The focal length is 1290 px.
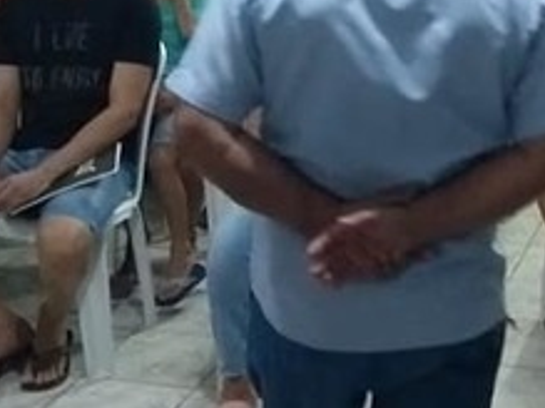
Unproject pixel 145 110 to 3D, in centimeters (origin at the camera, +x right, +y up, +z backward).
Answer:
(-29, 22, -310)

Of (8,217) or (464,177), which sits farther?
(8,217)

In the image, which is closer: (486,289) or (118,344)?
(486,289)

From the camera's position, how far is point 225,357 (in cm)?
278

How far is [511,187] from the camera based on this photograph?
1.48 m

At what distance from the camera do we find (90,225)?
2.98 meters

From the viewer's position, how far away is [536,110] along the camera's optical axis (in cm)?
147

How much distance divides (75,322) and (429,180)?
2030 mm

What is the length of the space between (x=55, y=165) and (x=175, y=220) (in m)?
0.66

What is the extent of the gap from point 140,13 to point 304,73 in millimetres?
1622

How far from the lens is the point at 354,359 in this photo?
1579 millimetres

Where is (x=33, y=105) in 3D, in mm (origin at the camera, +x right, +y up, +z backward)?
(-545, 232, -3120)

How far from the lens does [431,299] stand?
1.55 m

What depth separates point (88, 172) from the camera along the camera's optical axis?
10.2 feet

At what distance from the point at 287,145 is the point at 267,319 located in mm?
251

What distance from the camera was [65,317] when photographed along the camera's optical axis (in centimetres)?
312

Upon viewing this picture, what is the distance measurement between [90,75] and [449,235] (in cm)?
173

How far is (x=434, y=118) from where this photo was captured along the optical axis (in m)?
1.46

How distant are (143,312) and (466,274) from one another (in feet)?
6.40

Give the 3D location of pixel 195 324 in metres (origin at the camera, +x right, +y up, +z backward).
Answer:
(-0.19, -0.30, -3.40)

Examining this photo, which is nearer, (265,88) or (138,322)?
(265,88)
